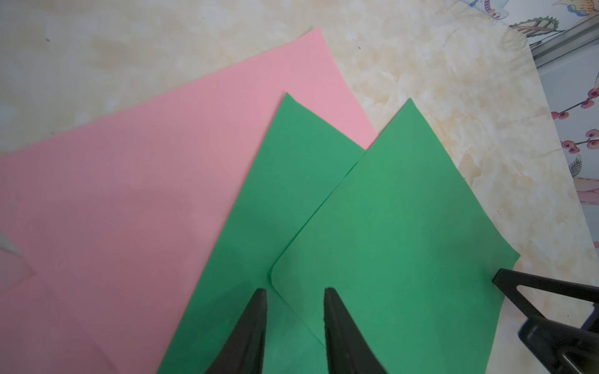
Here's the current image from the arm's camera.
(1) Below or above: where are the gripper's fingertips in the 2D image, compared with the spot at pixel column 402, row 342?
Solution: above
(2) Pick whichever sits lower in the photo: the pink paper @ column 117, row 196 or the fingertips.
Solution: the fingertips
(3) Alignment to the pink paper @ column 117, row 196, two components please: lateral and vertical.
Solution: 7.8 cm to the left / 4.2 cm up
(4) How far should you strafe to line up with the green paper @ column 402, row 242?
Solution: 7.8 cm to the right
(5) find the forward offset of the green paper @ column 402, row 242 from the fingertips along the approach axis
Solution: 5.6 cm
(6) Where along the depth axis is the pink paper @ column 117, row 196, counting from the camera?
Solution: 9.1 cm
